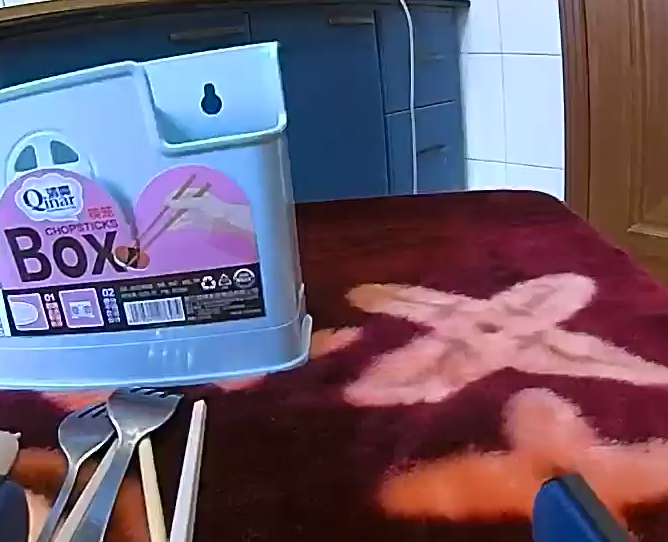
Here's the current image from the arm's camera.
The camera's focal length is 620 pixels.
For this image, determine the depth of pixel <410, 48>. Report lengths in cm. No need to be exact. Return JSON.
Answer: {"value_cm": 136}
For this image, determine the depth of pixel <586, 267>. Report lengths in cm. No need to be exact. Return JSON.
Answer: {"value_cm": 35}
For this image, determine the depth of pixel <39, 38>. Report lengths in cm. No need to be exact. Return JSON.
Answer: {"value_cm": 69}
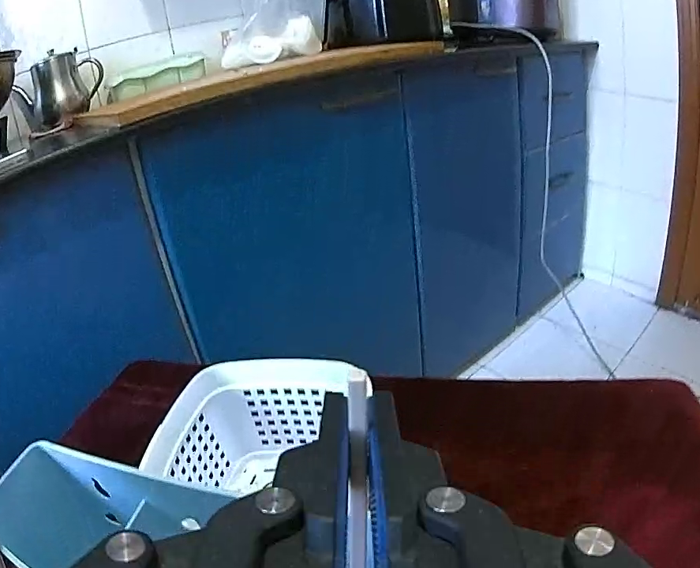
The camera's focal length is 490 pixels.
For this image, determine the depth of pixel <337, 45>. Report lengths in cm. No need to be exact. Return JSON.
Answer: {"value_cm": 100}
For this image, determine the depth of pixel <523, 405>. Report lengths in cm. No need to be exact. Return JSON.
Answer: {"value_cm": 36}
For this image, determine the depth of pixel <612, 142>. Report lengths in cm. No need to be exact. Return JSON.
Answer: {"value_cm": 124}
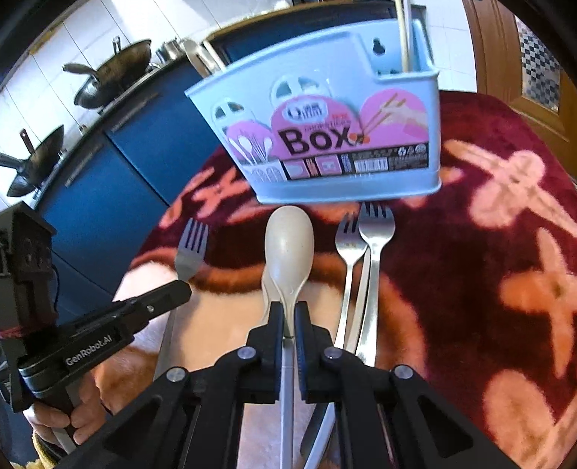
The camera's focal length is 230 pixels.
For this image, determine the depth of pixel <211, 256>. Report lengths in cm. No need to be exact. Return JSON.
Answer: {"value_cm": 21}
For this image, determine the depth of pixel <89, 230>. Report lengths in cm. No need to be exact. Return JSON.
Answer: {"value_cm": 48}
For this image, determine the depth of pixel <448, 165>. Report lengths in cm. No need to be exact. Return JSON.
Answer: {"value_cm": 18}
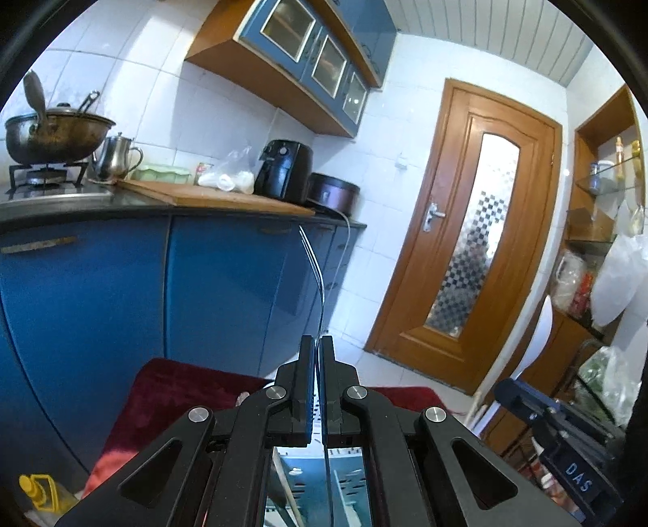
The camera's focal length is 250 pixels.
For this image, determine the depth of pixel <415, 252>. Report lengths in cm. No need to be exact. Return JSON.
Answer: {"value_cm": 141}
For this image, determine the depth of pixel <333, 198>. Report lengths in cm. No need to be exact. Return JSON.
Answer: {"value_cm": 130}
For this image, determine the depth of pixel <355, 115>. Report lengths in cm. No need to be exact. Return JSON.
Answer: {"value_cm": 130}
